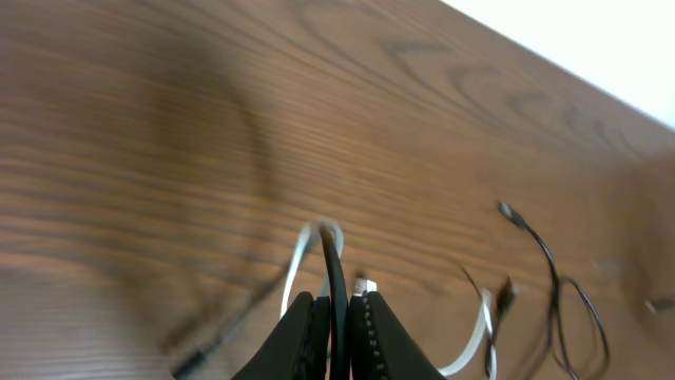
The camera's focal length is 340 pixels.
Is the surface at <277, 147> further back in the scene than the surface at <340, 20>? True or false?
False.
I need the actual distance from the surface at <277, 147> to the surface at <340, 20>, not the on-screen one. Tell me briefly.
About 6.0 in.
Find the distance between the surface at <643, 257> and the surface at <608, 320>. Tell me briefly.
Around 6.6 in.
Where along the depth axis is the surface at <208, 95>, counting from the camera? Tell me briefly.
It's about 10.2 in away.
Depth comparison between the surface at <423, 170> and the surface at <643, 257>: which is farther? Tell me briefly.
The surface at <643, 257>, I'd say.
